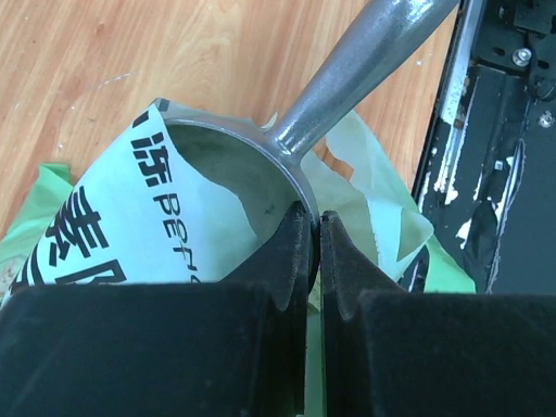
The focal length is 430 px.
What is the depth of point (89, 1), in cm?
32.5
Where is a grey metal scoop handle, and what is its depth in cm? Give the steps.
Position in the image: (406, 9)
Edges: (367, 5), (415, 49)
Span in pixels = sqrt((415 - 367)^2 + (49 - 5)^2) = 65 px
True span ≈ 1.8 cm
Depth = focal length * true span / span in pixels = 430 * 1.8 / 65 = 11.9 cm
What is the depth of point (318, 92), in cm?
12.7
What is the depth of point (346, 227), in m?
0.145
